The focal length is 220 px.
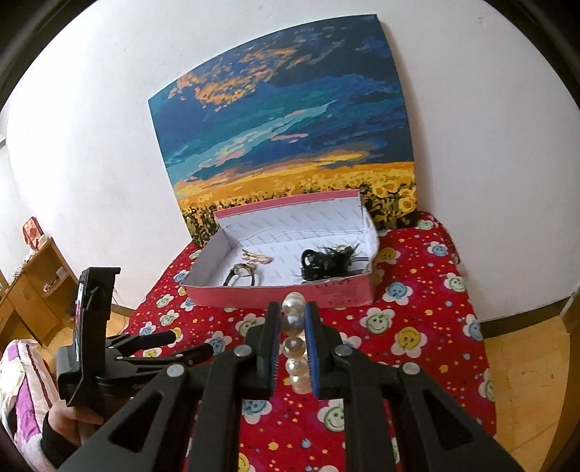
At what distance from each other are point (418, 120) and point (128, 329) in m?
0.666

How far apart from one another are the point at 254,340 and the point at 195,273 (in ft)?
1.002

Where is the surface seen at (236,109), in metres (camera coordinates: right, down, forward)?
(-0.097, -0.255, 0.331)

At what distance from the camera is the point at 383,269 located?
0.298 meters

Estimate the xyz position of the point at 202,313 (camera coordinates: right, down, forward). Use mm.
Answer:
(-141, 97, 325)

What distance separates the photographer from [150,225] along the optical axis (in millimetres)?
609

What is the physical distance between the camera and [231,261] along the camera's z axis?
422mm

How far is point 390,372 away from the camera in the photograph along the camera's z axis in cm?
6.7

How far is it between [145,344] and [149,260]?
2.060ft

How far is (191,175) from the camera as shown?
1.391 ft

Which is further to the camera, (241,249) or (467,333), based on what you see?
(241,249)

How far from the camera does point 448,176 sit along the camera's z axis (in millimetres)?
335

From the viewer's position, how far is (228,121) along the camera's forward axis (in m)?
0.346

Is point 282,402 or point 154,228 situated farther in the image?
point 154,228

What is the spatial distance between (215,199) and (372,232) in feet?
1.040

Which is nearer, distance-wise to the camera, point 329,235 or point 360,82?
point 360,82

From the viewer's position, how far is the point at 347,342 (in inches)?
8.93
